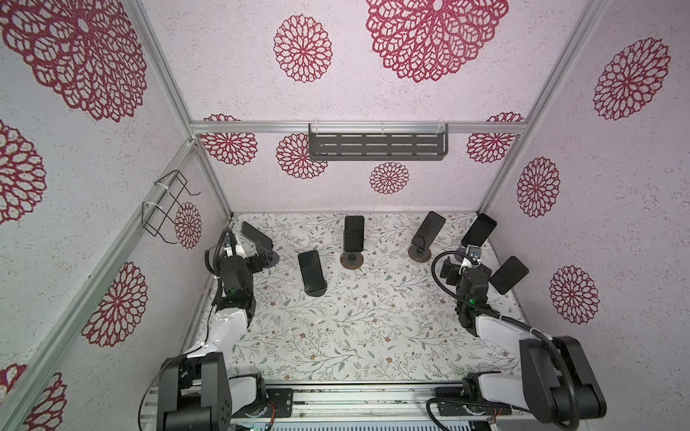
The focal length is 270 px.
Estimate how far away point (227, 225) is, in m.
1.260
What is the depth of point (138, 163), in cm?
72.9
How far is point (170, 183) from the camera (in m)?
0.819
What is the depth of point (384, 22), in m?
0.734
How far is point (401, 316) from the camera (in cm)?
92.6
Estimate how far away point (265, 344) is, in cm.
86.0
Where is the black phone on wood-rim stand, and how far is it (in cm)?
(426, 234), 102.3 cm
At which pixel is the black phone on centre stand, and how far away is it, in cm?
(353, 237), 99.8 cm
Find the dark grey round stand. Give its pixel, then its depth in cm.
(317, 288), 93.3 cm
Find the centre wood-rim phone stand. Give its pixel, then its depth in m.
(350, 260), 1.063 m
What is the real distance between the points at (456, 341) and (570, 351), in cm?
44.4
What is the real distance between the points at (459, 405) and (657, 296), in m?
0.522
